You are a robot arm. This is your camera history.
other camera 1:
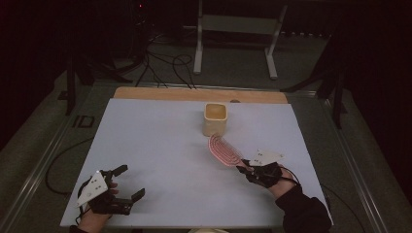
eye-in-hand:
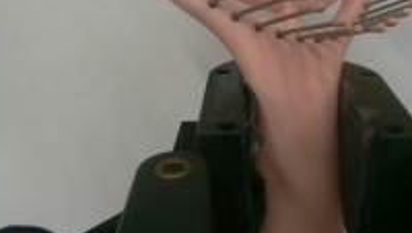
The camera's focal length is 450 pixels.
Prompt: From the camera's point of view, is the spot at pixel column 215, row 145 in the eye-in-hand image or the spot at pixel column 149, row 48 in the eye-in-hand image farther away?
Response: spot at pixel column 149, row 48 in the eye-in-hand image

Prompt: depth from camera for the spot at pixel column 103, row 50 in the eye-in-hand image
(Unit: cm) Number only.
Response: 19.8

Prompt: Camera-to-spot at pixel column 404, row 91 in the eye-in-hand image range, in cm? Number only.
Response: 20.0

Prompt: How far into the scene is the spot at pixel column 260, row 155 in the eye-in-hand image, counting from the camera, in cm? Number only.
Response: 8.6

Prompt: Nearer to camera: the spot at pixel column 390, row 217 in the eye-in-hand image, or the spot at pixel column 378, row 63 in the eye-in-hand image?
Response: spot at pixel column 390, row 217 in the eye-in-hand image

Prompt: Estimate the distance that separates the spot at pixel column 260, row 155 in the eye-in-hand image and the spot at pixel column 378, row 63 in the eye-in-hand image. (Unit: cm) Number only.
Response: 14.4

